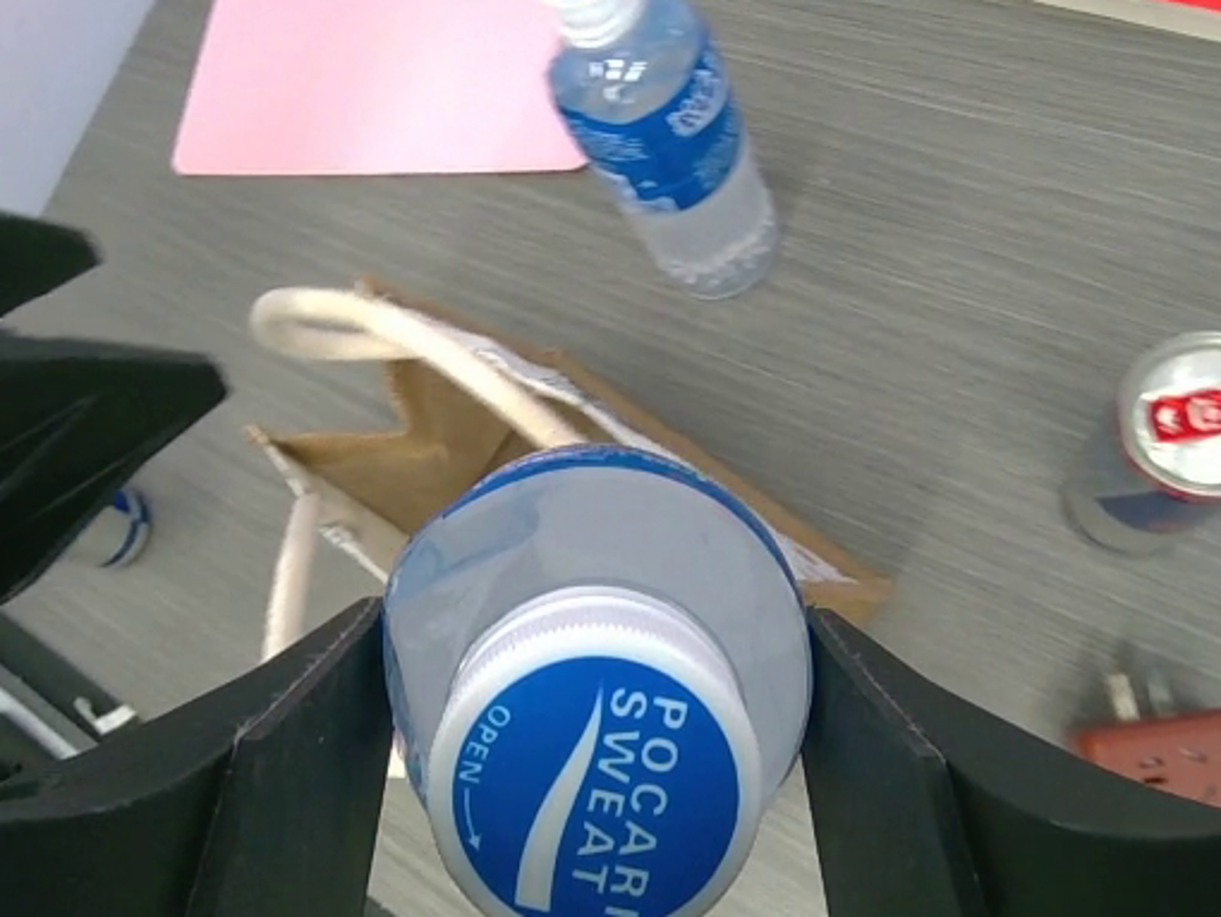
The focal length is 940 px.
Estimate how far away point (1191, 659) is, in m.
0.386
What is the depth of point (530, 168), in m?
0.534
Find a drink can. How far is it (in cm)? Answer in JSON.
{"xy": [1212, 420], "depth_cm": 28.1}
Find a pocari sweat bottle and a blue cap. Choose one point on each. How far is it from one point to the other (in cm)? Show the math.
Pocari sweat bottle: pixel (599, 642), depth ≈ 9.8 cm
Blue cap: pixel (594, 767), depth ≈ 10.0 cm
Gap across the image ≈ 1.4 cm
Depth gap = 10.0 - 9.8 = 0.2 cm
Total distance = √(gap across the image² + depth gap²) = √(1.4² + 0.2²) = 1.4 cm
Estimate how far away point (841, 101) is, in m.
0.482
